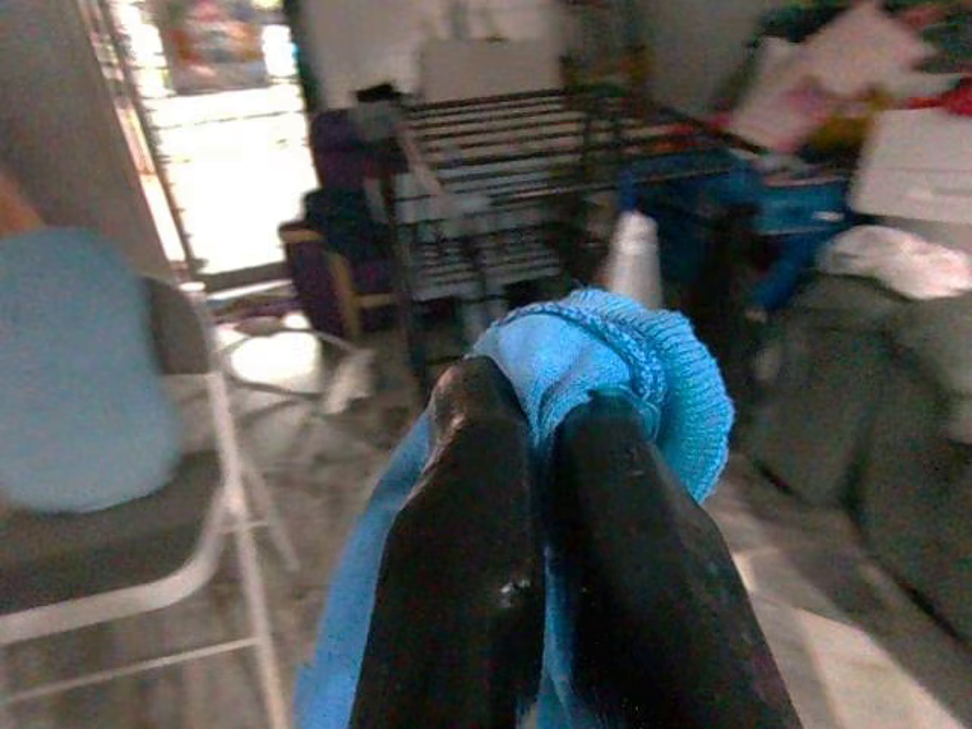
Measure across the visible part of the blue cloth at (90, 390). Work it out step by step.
Real size ≈ 42.7 cm
Edges: (90, 233), (90, 509)
Size in the image = 509 - 233 = 276 px
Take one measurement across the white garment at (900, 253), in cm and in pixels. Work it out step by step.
Real size ≈ 9.7 cm
Edges: (890, 288), (907, 233)
Size in the image = sqrt((907 - 890)^2 + (288 - 233)^2) = 58 px
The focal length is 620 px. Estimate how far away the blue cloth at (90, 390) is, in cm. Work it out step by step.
Depth = focal length * real size / size in the image = 620 * 42.7 / 276 = 95.9 cm
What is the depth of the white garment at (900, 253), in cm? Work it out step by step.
Depth = focal length * real size / size in the image = 620 * 9.7 / 58 = 103.7 cm
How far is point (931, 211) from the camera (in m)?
1.07
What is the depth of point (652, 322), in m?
0.09
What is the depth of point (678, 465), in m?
0.09
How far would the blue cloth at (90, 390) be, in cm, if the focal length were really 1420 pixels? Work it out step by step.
Depth = focal length * real size / size in the image = 1420 * 42.7 / 276 = 219.7 cm
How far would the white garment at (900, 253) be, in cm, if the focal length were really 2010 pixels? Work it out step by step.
Depth = focal length * real size / size in the image = 2010 * 9.7 / 58 = 336.2 cm
